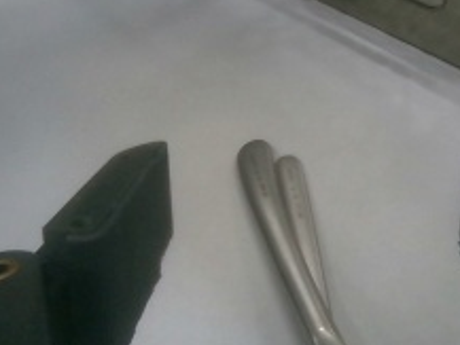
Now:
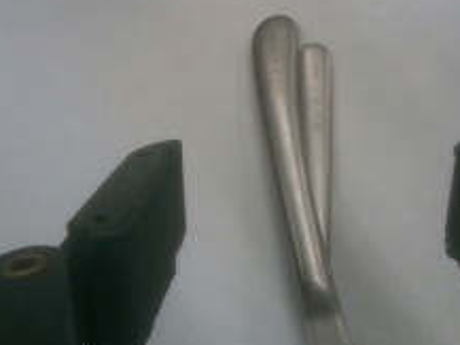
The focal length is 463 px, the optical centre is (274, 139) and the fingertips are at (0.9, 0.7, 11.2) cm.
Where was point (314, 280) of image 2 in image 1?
[320, 330]
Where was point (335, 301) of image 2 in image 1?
out of view
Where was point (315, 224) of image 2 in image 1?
[313, 289]
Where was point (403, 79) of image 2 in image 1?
[362, 168]
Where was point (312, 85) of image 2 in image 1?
[290, 185]
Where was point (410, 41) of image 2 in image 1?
[360, 141]
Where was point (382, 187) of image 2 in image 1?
[364, 252]
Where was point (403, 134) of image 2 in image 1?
[372, 208]
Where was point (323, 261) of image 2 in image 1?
[326, 317]
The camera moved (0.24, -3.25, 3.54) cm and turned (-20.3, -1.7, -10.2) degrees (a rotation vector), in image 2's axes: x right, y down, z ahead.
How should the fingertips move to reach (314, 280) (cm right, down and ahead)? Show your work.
Match in image 1: (320, 330)
Lens distortion: small
Without the rotation = (320, 330) rotated by (20.3, 1.7, 10.2) degrees = (312, 163)
Disparity in y = 163 - 280 = -117 px
Pixels from centre = 163 - 139 = 24 px
Depth = (focal length · move down - pixels from centre · move ahead) / disparity = (463 · (-3.25) - 24 · 3.54) / (-117) = (-1504.75 - 84.96) / (-117) = -1589.71 / (-117) = 13.6 cm
Right of the camera = (x - centre x) · depth / focal length = (314 - 274) · 13.6 / 463 = 1.2 cm
Down from the camera = (y - centre y) · depth / focal length = (280 - 139) · 13.6 / 463 = 4.1 cm
From the fingertips = (right, down, depth) - fingertips = (1.2, 4.1, 13.6) - (0.9, 0.7, 11.2) = (0.3, 3.4, 2.4) cm
Would the fingertips close on that exact spot? no
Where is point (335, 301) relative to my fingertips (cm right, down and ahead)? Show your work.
Match in image 1: out of view, so can't triangulate
Estimated depth ≈ 14.2 cm
Right of the camera = (x - centre x) · depth / focal length = (335 - 274) · 14.2 / 463 = 1.9 cm
Down from the camera = (y - centre y) · depth / focal length = (301 - 139) · 14.2 / 463 = 5.0 cm
From the fingertips = (right, down, depth) - fingertips = (1.9, 5.0, 14.2) - (0.9, 0.7, 11.2) = (1.0, 4.3, 3.0) cm
Would the fingertips close on that exact spot? no
